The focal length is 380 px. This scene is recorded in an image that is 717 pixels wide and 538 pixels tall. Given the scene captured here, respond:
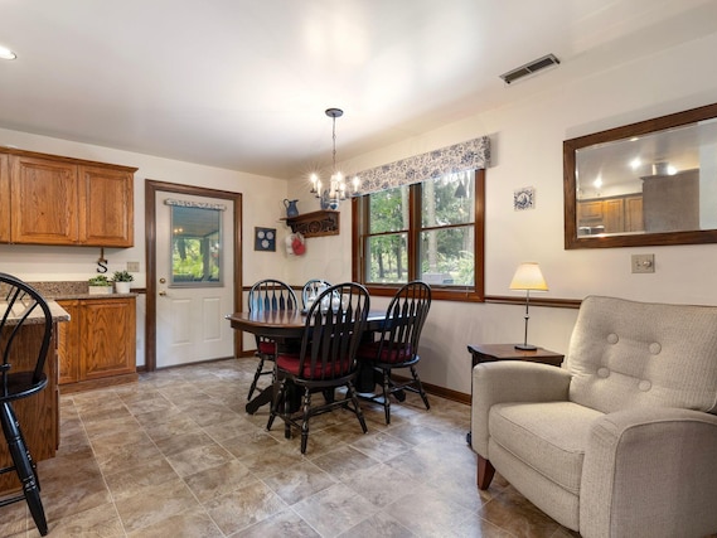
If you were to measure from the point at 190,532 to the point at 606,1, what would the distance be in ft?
9.91

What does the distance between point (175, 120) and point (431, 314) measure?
2775mm

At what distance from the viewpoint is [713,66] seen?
6.71 ft

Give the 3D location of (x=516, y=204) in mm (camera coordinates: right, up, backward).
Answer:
(1202, 490, -2882)

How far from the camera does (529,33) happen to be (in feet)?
6.67

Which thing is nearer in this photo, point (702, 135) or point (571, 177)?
point (702, 135)

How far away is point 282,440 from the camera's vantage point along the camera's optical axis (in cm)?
242

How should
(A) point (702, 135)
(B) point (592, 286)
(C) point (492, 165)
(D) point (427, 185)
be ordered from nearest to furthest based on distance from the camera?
(A) point (702, 135) < (B) point (592, 286) < (C) point (492, 165) < (D) point (427, 185)

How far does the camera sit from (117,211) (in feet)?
12.3

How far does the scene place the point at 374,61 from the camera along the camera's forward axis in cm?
229

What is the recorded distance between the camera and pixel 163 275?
4.28 m

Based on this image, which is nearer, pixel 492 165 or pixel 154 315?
pixel 492 165

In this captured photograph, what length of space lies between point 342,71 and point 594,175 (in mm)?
1763

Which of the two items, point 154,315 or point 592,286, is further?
point 154,315

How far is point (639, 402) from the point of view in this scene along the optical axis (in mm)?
1630

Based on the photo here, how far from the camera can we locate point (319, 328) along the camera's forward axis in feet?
7.37

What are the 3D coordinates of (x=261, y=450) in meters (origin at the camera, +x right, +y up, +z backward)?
(-0.58, -1.09, -2.28)

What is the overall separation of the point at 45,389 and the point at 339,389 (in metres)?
2.12

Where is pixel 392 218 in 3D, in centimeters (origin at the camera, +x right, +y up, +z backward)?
(35, 52, -393)

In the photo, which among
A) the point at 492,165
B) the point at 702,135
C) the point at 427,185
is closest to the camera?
the point at 702,135

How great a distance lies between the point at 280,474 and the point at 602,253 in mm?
2345

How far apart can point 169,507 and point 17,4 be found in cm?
249

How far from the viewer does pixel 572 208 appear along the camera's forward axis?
2549 millimetres
